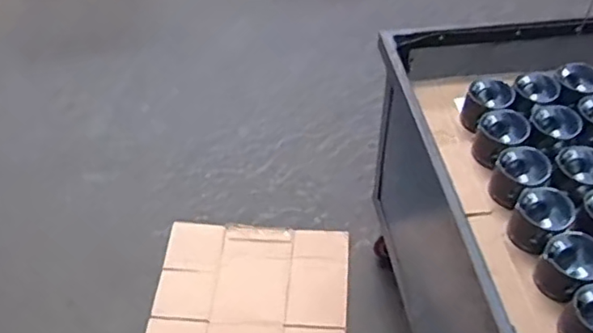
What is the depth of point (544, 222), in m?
0.96
